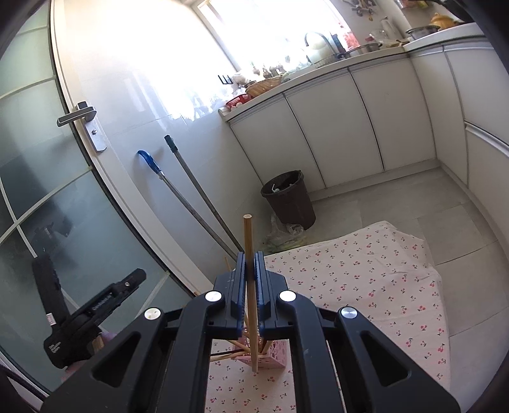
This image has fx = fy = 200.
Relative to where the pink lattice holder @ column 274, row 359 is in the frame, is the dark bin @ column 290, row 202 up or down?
up
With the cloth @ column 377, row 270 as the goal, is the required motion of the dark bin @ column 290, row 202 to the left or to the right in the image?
right
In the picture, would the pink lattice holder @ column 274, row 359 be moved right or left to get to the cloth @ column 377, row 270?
right
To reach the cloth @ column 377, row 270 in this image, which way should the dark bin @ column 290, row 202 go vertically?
down
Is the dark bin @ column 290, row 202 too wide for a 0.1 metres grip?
Yep
